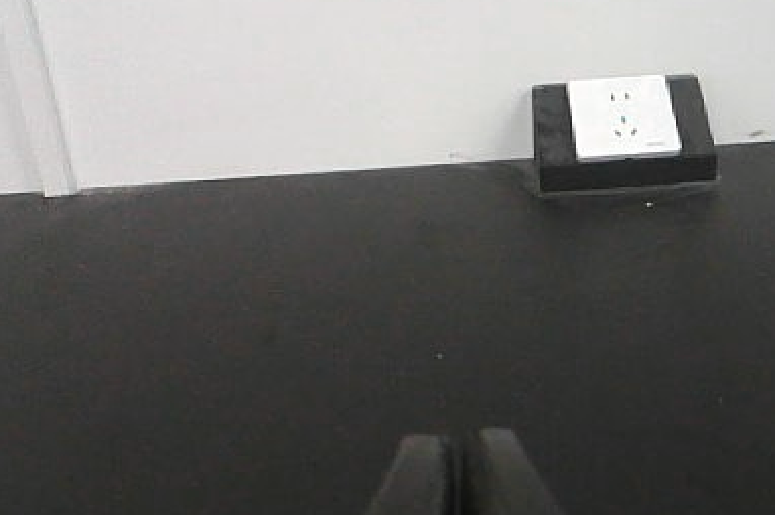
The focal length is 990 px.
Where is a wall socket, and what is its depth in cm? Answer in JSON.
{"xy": [625, 120], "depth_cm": 83.7}
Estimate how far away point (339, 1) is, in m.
0.846
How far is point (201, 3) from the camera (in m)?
0.843
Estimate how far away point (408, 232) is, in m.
0.767
